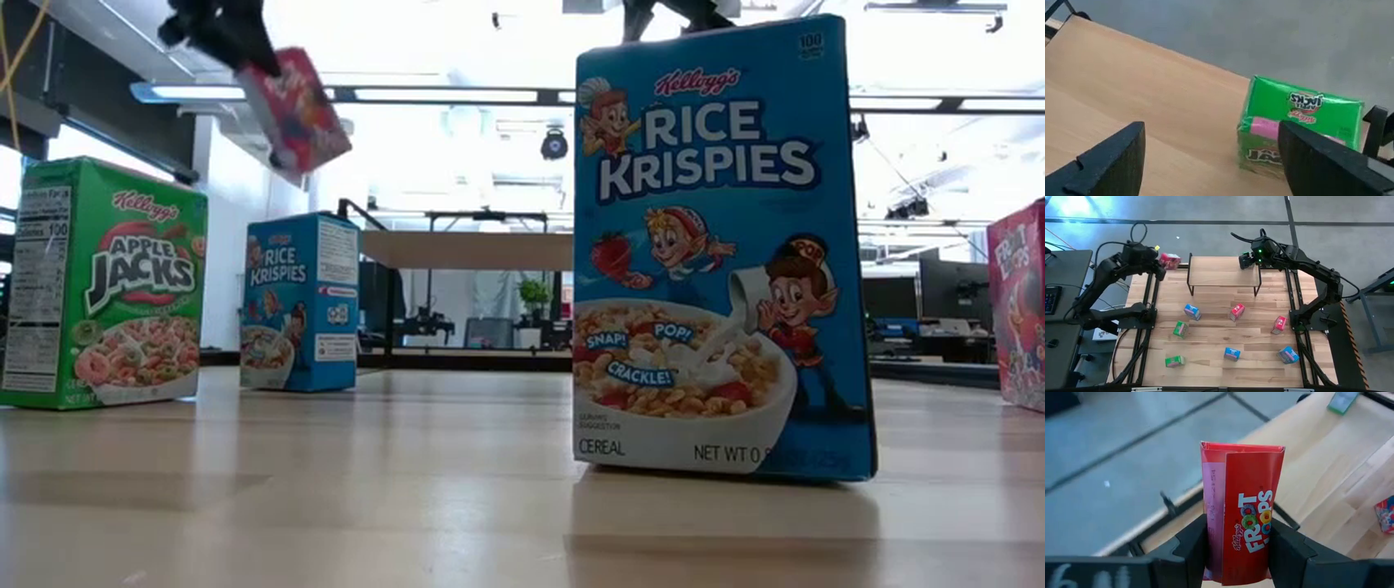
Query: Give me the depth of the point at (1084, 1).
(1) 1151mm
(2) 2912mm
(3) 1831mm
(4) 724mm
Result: 3
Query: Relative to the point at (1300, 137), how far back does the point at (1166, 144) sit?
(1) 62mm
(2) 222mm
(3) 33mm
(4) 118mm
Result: 2
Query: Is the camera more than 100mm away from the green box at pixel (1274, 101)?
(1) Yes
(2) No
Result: 1
